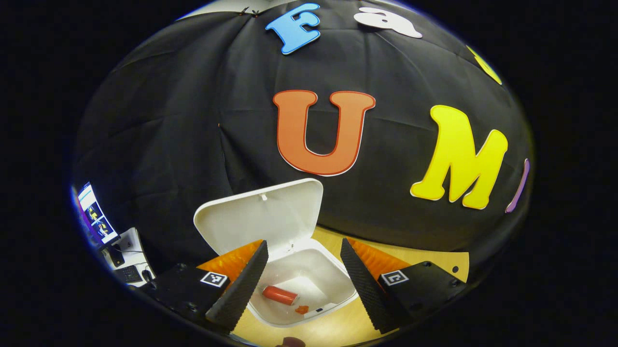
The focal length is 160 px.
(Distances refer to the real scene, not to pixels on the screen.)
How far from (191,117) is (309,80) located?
507 mm

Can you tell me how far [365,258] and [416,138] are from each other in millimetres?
361

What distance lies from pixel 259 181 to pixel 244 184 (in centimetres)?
10.2

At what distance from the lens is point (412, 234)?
0.422 metres

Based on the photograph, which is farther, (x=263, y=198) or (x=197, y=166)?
(x=197, y=166)

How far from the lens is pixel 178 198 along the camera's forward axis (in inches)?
20.95

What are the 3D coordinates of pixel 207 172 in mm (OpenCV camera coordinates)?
(-459, -28, 605)

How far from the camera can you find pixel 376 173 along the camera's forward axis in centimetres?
39.2

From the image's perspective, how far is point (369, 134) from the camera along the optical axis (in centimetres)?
36.4

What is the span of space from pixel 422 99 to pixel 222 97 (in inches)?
27.77

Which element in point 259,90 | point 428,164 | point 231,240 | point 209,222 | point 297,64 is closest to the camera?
point 209,222

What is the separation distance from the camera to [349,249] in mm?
117

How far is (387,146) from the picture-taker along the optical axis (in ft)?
1.153

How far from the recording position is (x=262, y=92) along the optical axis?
1.423 ft

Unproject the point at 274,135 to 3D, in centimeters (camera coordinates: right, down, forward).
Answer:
(-10.8, -15.7, 47.7)

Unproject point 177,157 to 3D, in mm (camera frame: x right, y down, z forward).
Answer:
(-562, -97, 485)

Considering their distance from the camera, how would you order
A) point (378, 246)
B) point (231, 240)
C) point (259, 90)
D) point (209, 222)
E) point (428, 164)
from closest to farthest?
point (209, 222) → point (231, 240) → point (428, 164) → point (259, 90) → point (378, 246)

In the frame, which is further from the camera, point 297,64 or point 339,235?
point 339,235

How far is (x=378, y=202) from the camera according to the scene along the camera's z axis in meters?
0.422

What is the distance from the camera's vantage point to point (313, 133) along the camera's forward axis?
16.70 inches

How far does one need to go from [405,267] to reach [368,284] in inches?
1.02

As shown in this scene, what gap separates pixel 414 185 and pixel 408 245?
328mm
